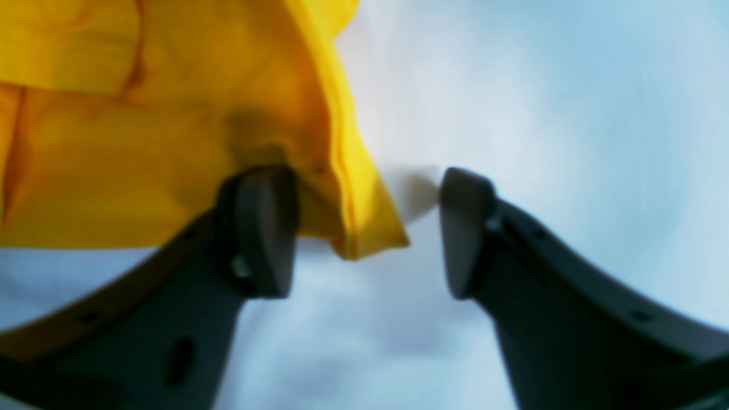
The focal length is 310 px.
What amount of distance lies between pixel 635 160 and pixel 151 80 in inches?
6.77

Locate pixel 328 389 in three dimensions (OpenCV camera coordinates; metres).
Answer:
(-0.017, 0.084, 0.142)

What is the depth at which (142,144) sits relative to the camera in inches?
4.25

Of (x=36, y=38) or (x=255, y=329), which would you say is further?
(x=255, y=329)

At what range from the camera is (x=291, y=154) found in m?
0.108

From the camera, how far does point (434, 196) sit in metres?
0.123

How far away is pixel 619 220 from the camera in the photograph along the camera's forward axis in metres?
0.118

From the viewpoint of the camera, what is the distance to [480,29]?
108 millimetres

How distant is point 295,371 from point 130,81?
0.433 ft

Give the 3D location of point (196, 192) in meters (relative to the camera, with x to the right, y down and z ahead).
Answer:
(-0.061, -0.005, 0.112)

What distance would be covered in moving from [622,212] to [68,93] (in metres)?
0.202

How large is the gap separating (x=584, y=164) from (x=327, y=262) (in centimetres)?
10.6

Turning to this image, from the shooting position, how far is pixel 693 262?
0.119 m

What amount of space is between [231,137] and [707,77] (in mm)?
167

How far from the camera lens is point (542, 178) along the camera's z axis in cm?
11.7

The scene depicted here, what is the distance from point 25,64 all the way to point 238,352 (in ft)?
0.431

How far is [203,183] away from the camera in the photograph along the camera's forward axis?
11.2cm

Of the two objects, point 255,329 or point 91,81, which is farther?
point 255,329

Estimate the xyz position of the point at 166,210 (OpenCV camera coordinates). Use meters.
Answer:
(-0.072, 0.002, 0.112)

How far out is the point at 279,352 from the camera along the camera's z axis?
0.464 ft
